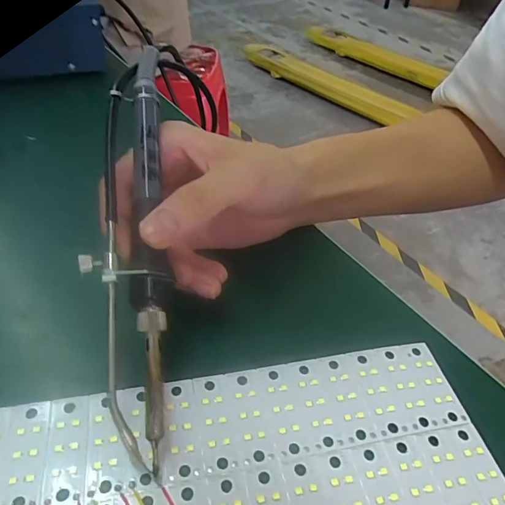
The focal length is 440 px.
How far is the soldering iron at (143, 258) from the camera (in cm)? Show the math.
Opposite edges: (146, 45), (157, 478)
Physical size across the view ≈ 20.5 cm
Size in pixels = √((157 - 146)² + (478 - 45)²) = 433 px
Distance from the camera = focal length × physical size / size in pixels = 440 × 20.5 / 433 = 20.8 cm
